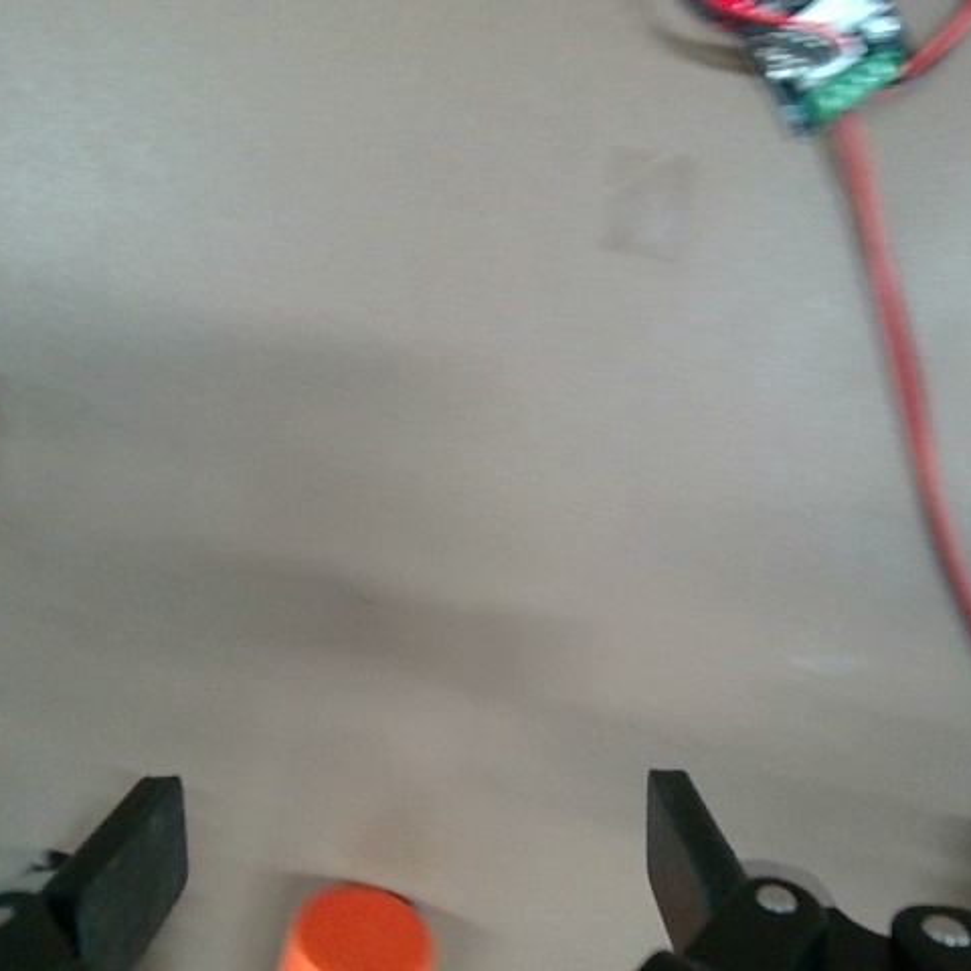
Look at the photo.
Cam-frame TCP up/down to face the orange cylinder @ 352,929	Down
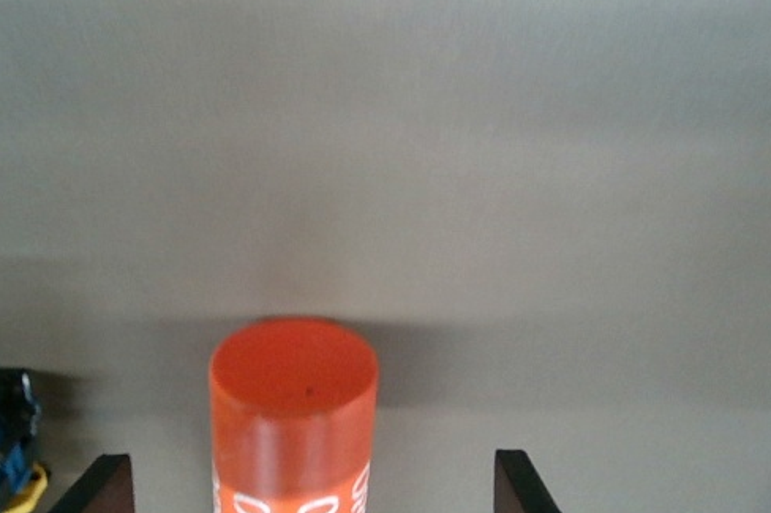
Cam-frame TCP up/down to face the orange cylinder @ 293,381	Up
